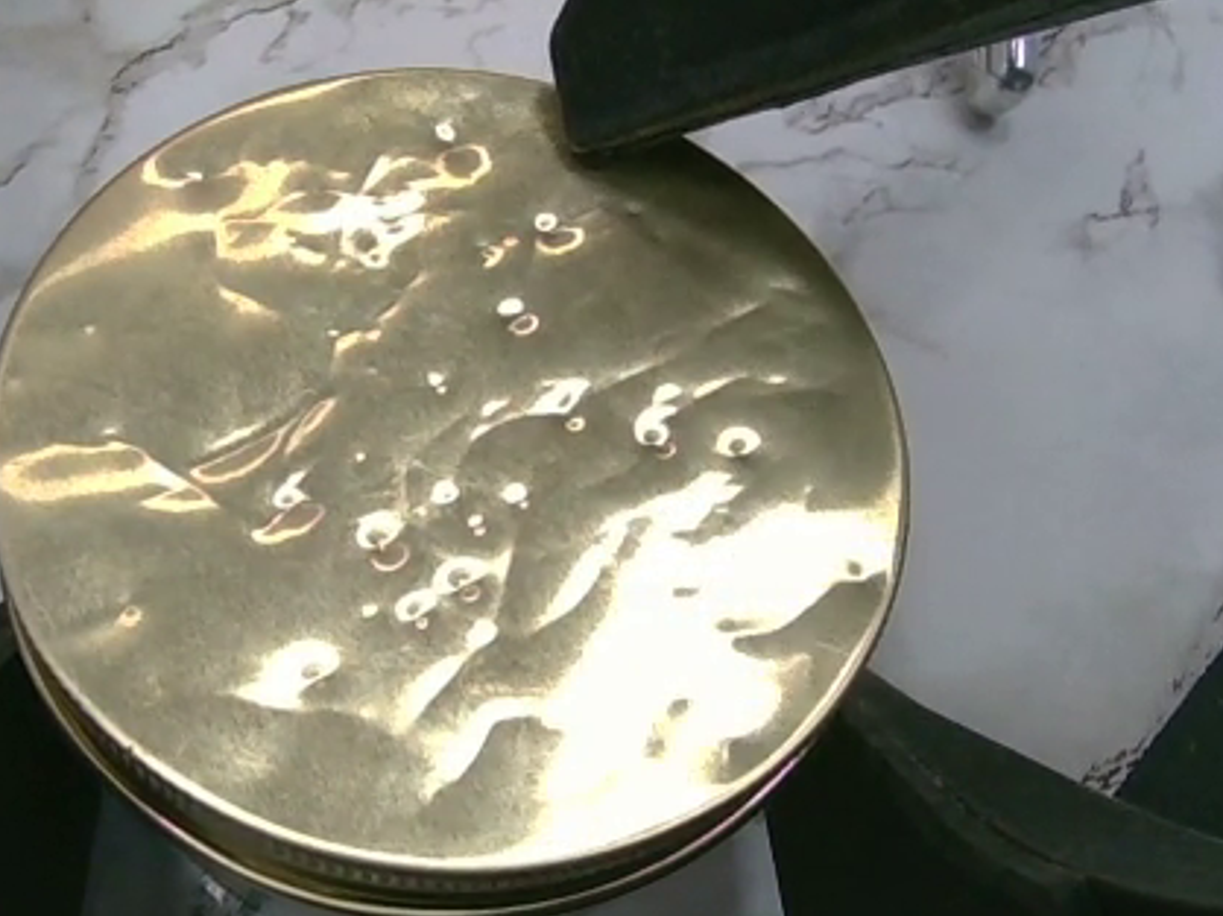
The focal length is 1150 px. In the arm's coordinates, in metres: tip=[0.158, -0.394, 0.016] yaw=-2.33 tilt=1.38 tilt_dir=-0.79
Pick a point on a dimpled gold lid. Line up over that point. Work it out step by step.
Dimpled gold lid: at (446, 472)
Spot straight below the gripper: (459, 647)
Offset right in the image ≈ -0.007 m
Offset up in the image ≈ -0.004 m
Image right, in the arm's axes = (cos(yaw), sin(yaw)) = (cos(-2.33), sin(-2.33)) = (-0.688, -0.725)
Image up, in the arm's axes = (-sin(yaw), cos(yaw)) = (0.725, -0.688)
Move = offset right × image right + offset up × image up = -0.007 × (-0.688, -0.725) + (-0.004) × (0.725, -0.688) = (0.002, 0.008) m
Goal = tip + move = (0.158, -0.394) + (0.002, 0.008) = (0.160, -0.386) m
Length of the move = √(0.002² + 0.008²) = 0.008 m
Lined up before moving (within 0.02 m)? 0.008 < 0.02, so yes
